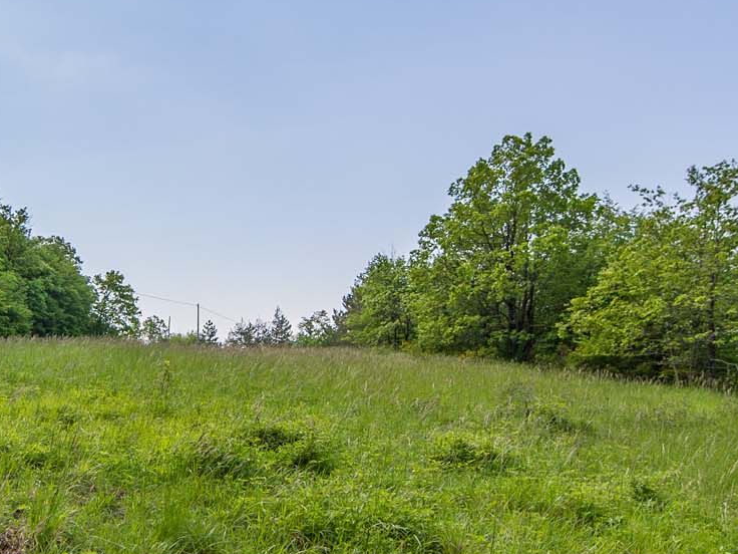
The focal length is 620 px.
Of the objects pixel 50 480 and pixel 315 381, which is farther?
pixel 315 381

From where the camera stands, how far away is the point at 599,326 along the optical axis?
2299 cm

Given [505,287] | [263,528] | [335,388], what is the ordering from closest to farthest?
[263,528] < [335,388] < [505,287]

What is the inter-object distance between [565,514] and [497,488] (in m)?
0.48

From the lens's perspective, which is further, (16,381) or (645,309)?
(645,309)

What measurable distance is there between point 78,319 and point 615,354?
4702 cm

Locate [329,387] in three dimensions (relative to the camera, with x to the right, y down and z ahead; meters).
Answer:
(-0.83, 1.67, 9.65)

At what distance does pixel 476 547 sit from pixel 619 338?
1887cm

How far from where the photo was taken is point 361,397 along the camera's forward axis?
9.11m

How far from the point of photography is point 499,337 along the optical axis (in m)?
26.3

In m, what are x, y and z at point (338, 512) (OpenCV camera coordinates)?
(-0.32, 1.56, 4.30)

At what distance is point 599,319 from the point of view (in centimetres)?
2253

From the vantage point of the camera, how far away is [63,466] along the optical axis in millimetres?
4767

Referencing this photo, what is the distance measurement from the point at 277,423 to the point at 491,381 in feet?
23.1

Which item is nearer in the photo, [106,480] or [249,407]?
[106,480]

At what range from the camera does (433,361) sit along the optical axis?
16.2m

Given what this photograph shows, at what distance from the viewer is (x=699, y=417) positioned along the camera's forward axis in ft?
35.7

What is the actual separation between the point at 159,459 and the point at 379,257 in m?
38.6

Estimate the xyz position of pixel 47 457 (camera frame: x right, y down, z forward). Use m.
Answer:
(-2.82, 1.58, 4.82)

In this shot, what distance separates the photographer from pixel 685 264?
20.8 meters

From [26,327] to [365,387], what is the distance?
3785 cm

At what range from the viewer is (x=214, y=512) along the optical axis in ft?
13.6

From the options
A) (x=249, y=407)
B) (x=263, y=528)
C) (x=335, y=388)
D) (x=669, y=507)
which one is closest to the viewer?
(x=263, y=528)
